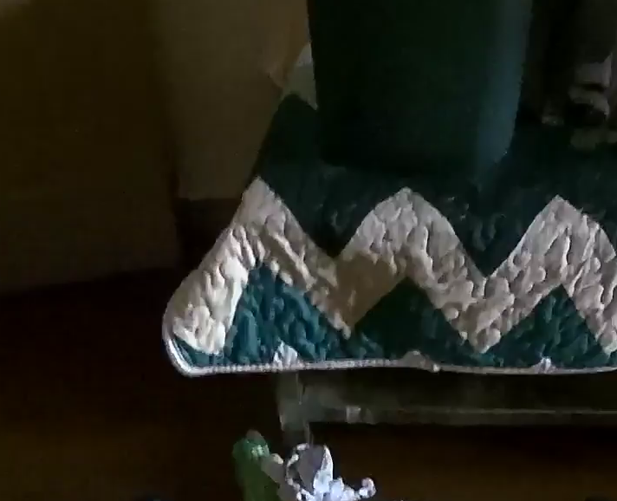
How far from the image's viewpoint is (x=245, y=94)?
1.036 metres

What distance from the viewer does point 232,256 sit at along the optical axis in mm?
591

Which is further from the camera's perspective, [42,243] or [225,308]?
[42,243]

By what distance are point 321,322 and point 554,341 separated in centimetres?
23.2

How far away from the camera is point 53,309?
1.086 metres

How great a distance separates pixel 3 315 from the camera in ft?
3.576

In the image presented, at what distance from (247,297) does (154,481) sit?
0.346 metres

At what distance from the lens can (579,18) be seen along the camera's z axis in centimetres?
63.3

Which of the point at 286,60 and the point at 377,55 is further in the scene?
the point at 286,60

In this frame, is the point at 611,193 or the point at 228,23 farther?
the point at 228,23

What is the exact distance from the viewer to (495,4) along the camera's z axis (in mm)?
502

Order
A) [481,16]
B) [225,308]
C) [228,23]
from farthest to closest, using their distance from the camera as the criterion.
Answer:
[228,23] > [225,308] > [481,16]

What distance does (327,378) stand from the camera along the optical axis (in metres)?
0.745

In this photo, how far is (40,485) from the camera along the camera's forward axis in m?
0.807

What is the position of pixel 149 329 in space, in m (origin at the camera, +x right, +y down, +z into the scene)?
(-0.258, 0.122, 1.023)

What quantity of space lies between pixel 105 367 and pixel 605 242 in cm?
74.6

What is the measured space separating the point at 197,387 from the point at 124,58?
0.497 m

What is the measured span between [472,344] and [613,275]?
0.508ft

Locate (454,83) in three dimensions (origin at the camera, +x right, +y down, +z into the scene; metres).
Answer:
(0.125, -0.150, 0.551)

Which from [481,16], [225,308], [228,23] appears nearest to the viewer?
[481,16]

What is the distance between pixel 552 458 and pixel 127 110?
786 mm

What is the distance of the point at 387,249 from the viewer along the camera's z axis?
0.568m

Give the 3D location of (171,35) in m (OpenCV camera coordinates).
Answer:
(-0.219, -0.343, 0.973)
